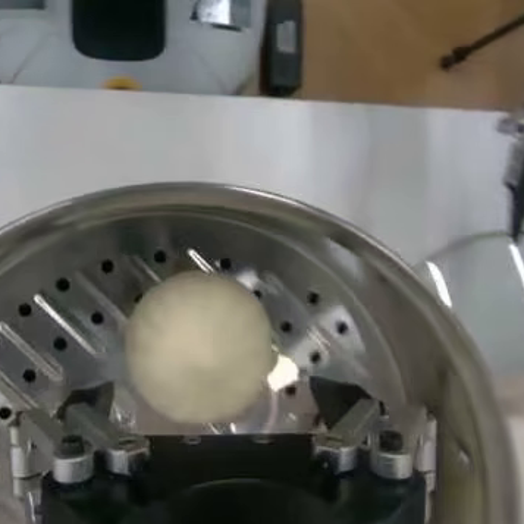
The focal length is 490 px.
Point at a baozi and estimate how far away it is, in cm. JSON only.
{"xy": [200, 348], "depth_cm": 21.3}
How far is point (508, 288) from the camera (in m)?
0.453
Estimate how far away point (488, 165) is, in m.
0.454
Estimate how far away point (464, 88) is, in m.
1.201
